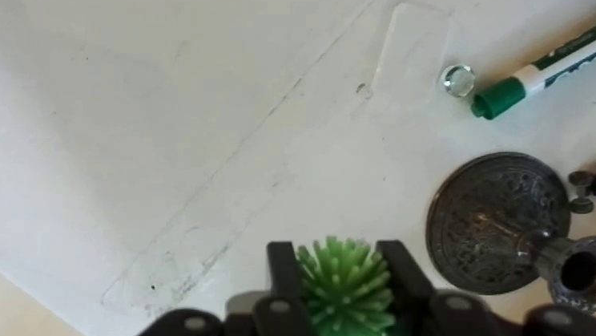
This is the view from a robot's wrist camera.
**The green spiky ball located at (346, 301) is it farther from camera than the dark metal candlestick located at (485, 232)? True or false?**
false

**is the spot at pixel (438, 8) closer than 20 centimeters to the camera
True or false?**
false

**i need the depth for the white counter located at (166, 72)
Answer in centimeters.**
32.4 centimeters

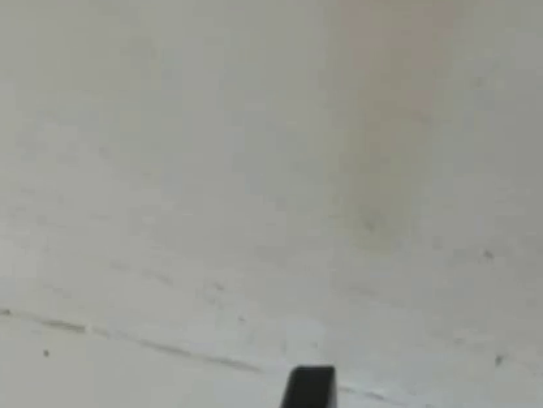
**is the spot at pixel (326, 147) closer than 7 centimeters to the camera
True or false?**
false

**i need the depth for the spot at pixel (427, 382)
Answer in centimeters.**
17.3 centimeters

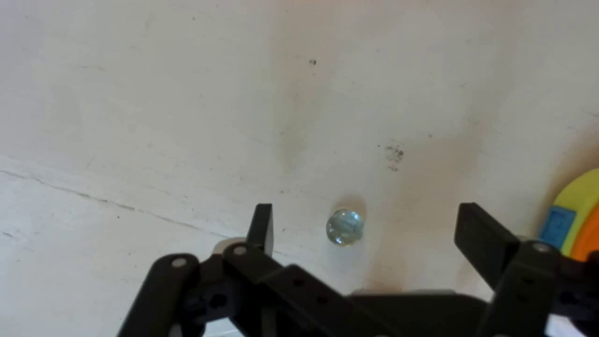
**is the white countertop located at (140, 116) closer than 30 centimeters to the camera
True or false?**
true

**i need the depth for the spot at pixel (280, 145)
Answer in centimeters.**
17.1 centimeters

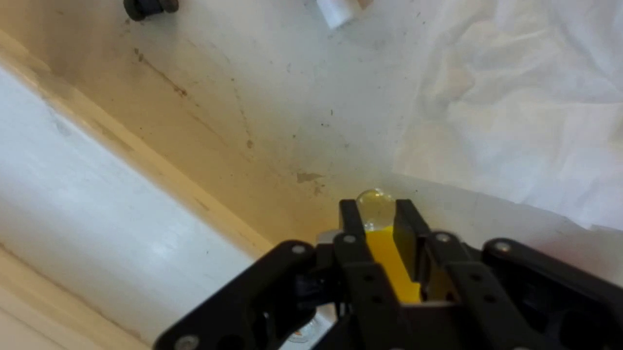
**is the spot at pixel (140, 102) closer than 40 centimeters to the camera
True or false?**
true

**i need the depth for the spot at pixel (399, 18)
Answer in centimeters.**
19.0 centimeters

